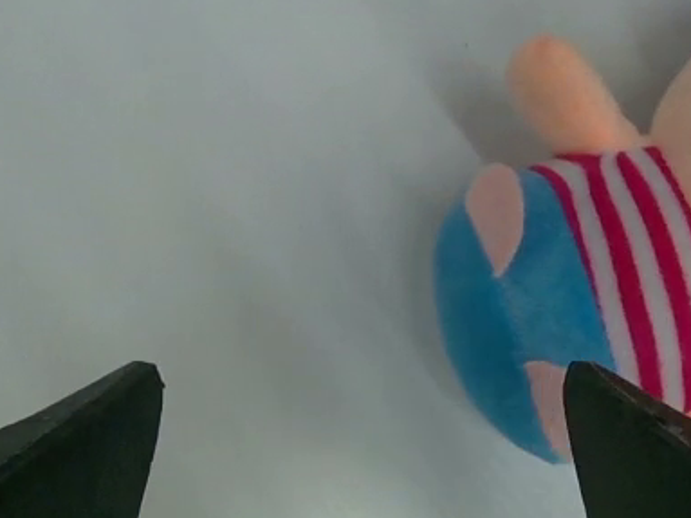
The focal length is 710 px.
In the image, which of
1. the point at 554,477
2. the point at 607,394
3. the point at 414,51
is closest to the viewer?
the point at 607,394

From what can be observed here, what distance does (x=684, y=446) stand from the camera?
9.5cm

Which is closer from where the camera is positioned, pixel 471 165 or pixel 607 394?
pixel 607 394

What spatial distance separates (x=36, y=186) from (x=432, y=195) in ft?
0.495

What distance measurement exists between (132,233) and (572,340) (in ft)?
0.545

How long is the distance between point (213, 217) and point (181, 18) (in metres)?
0.080

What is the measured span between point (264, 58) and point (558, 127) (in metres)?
0.118

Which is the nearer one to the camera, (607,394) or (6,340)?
(607,394)

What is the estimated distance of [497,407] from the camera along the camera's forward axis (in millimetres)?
202

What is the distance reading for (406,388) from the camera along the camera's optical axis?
250mm

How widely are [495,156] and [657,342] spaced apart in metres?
0.099

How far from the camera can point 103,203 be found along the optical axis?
27.2cm

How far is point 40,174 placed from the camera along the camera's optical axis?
0.909ft

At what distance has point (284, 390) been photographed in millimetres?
254

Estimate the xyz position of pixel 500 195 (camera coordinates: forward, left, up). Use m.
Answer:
(0.204, -0.045, 0.018)

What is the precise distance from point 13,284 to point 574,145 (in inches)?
8.22

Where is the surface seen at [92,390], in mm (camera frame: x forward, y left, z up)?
(124, 44, -23)

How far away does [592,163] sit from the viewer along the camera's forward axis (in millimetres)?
204

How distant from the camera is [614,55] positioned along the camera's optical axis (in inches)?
10.29

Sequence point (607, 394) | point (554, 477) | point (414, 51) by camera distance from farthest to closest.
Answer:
point (414, 51) → point (554, 477) → point (607, 394)

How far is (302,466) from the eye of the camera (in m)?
0.250

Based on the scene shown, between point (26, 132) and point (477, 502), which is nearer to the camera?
point (477, 502)

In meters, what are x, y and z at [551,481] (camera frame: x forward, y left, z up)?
(0.240, -0.072, -0.077)
